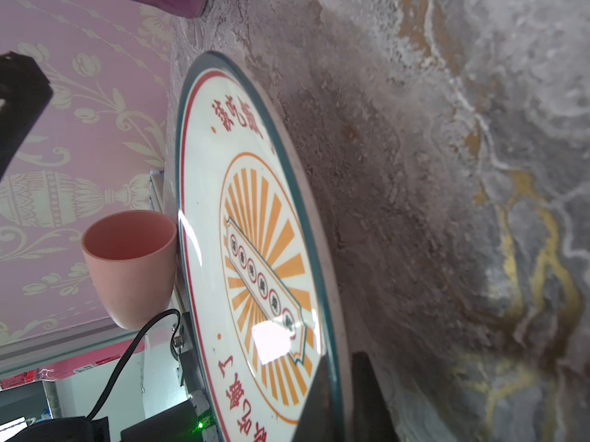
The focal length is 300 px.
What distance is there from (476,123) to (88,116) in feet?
1.422

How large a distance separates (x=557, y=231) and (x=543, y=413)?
4.0 cm

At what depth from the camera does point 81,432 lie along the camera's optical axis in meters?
0.242

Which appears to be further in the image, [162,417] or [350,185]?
[162,417]

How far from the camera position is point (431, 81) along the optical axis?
0.078m

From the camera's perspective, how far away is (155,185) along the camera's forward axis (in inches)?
17.56

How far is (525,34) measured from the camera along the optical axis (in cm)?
5.7

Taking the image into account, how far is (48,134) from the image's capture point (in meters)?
0.383

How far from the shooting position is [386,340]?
10.5 cm

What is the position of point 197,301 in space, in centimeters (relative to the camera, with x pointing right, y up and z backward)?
(-7.0, -5.5, -24.5)

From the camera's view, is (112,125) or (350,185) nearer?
(350,185)

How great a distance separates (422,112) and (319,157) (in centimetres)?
5.1

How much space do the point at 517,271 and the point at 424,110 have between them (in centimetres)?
4.6

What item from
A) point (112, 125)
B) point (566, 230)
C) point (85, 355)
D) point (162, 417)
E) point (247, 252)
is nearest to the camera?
point (566, 230)

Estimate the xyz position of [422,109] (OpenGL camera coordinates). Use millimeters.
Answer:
(37, 30, -81)

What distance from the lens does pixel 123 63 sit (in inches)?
14.38

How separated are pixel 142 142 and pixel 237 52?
0.297 m

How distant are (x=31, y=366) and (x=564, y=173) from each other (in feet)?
2.288

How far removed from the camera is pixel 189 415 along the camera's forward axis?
0.269 metres

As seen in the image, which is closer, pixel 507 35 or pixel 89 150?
pixel 507 35

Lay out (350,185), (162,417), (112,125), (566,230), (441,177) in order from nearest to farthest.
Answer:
(566,230) → (441,177) → (350,185) → (162,417) → (112,125)

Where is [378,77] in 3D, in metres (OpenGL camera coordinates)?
(0.028, 0.044, -0.093)

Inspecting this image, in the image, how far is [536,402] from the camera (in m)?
0.066
